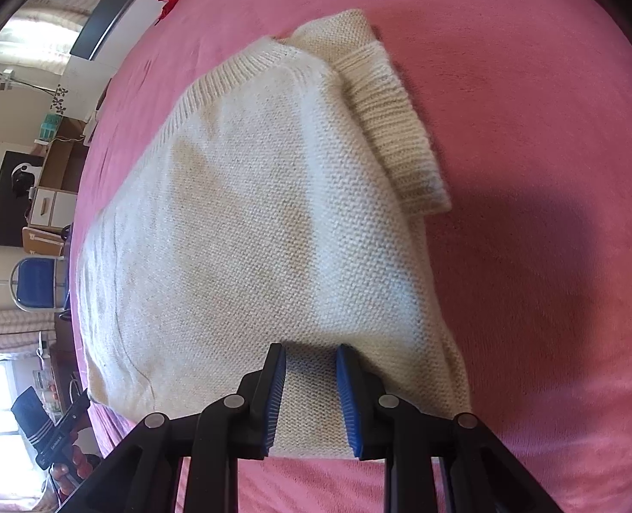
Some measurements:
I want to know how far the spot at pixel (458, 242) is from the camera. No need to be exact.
roughly 0.10 m

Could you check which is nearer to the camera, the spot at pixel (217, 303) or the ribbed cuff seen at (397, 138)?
the ribbed cuff seen at (397, 138)

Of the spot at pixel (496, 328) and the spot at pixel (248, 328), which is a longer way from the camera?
the spot at pixel (248, 328)

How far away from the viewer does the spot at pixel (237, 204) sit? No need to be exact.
roughly 0.14 m

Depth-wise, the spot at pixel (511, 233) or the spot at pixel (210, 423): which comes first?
the spot at pixel (210, 423)

